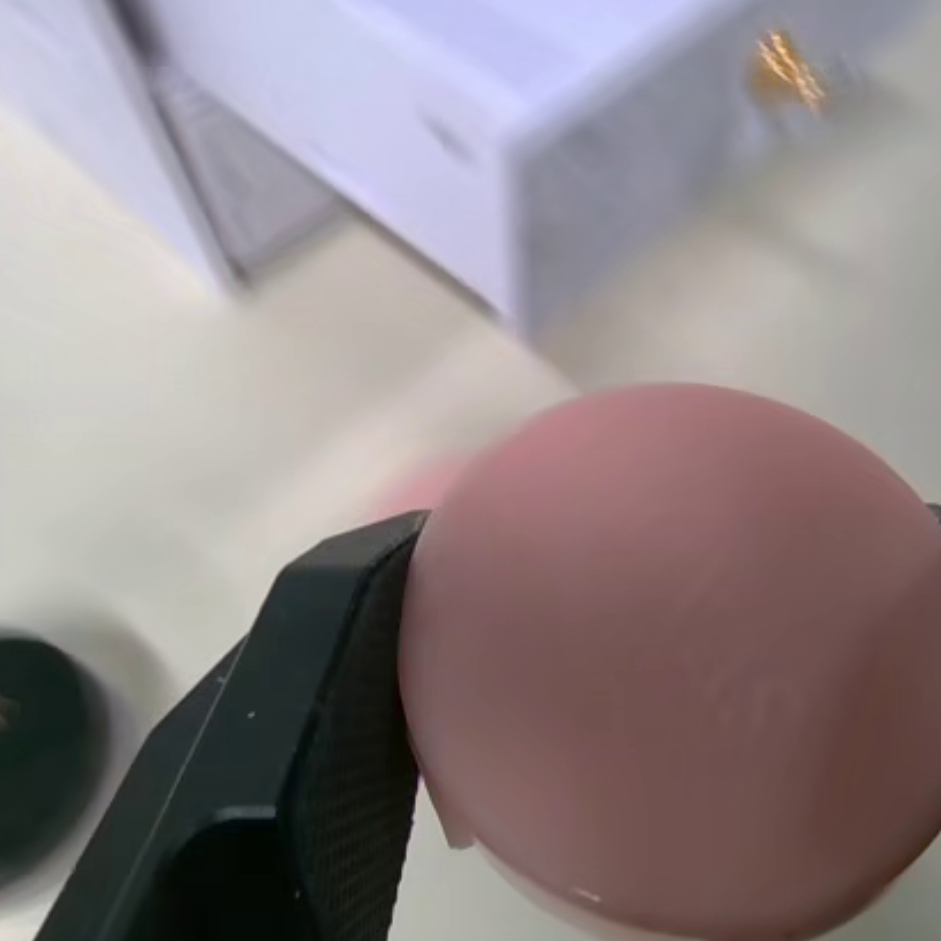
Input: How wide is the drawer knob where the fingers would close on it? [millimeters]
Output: about 14 mm
